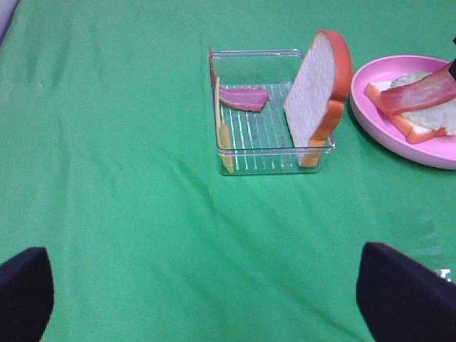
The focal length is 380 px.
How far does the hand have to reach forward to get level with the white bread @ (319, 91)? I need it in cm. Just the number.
31.5
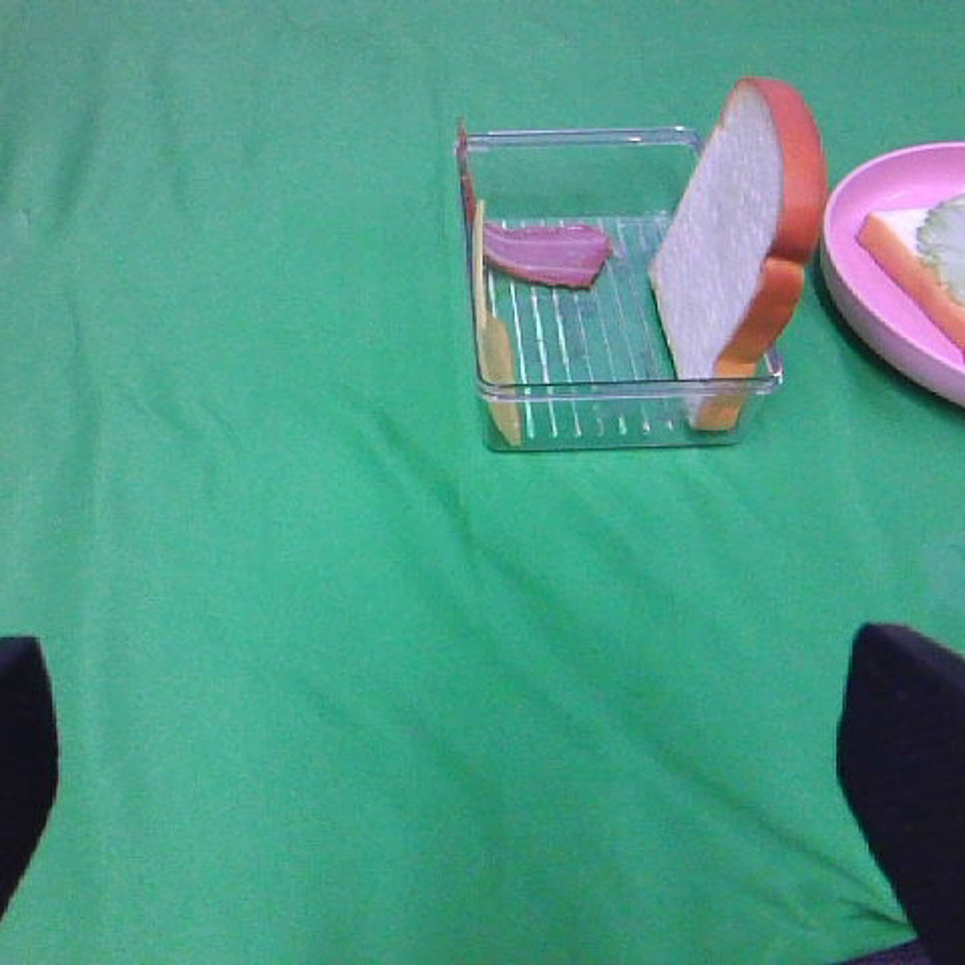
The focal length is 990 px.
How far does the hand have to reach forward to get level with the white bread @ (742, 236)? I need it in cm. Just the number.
31.5
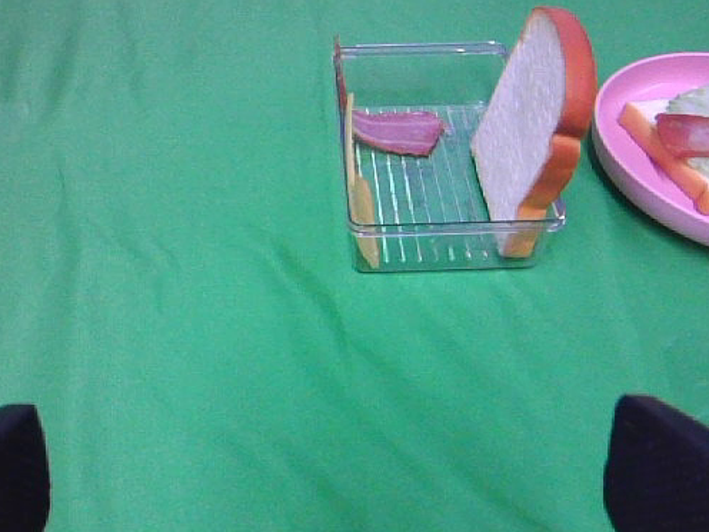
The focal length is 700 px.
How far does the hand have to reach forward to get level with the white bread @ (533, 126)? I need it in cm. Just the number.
31.8
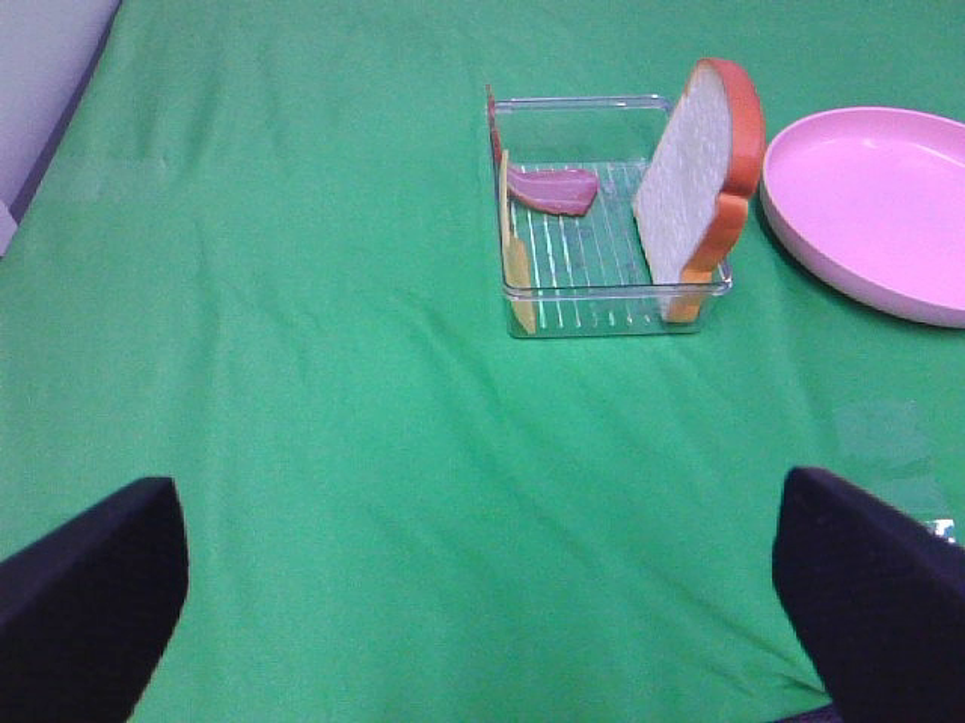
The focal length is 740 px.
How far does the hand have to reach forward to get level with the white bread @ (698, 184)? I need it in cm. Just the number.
31.8
